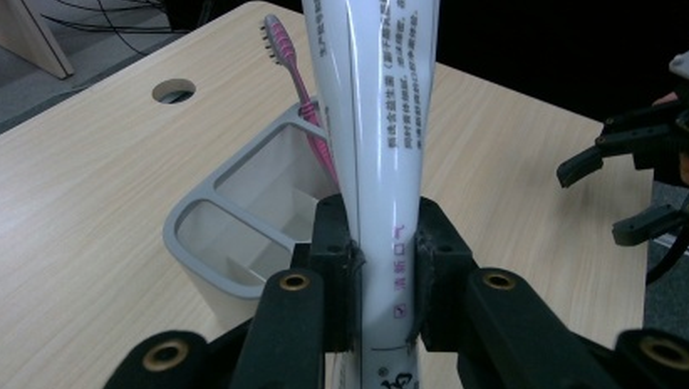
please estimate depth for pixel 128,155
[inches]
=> 14.3 inches
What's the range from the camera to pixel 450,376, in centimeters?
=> 25.3 centimeters
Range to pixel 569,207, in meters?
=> 0.359 meters
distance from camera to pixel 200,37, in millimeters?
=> 505 millimeters
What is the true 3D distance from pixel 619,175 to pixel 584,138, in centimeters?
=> 5.9 centimeters
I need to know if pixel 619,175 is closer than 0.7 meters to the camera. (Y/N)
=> Y
